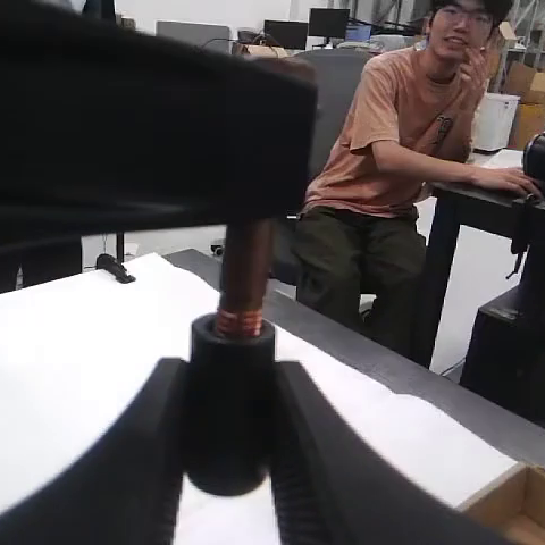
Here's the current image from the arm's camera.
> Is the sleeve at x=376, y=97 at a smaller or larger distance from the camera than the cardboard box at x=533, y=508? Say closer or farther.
farther
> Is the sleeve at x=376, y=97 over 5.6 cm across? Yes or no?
yes
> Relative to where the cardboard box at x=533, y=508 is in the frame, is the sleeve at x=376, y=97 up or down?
up
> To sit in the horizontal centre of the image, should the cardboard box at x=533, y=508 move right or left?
left
